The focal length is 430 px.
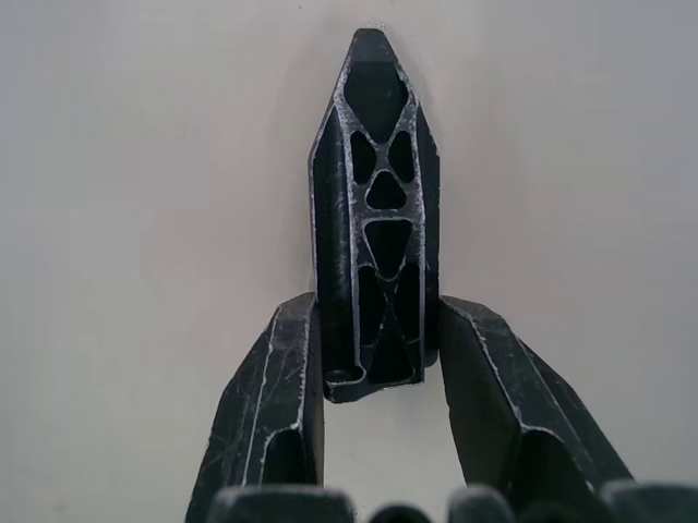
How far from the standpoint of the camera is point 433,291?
3.53 inches

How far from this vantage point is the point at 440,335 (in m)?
0.09

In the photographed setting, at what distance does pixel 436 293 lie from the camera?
0.09 m

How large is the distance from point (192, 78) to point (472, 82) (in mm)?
67

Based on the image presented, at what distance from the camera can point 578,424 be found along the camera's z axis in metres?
0.06

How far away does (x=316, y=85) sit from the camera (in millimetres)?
101

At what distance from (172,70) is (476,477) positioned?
4.32 inches

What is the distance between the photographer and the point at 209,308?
4.37 inches

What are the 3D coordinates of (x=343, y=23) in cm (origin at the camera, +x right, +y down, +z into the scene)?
(-0.2, -5.5, 10.0)

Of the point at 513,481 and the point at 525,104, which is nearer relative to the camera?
the point at 513,481

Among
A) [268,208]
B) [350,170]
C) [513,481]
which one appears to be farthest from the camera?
[268,208]

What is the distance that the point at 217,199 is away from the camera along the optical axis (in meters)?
0.11

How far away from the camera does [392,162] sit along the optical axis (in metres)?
0.09

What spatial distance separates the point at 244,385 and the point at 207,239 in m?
0.05

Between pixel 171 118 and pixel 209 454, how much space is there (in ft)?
0.27

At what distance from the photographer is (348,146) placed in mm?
84

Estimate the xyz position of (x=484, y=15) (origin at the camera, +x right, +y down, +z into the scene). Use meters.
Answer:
(0.031, -0.056, 0.099)

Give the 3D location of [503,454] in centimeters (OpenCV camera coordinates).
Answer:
(2.2, 2.9, 6.3)

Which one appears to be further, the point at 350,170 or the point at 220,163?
the point at 220,163

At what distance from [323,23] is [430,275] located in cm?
6.4

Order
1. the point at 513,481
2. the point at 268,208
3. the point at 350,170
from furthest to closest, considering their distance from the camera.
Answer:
the point at 268,208 > the point at 350,170 > the point at 513,481

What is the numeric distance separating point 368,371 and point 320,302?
0.02 meters

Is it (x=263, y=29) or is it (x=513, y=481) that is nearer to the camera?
(x=513, y=481)
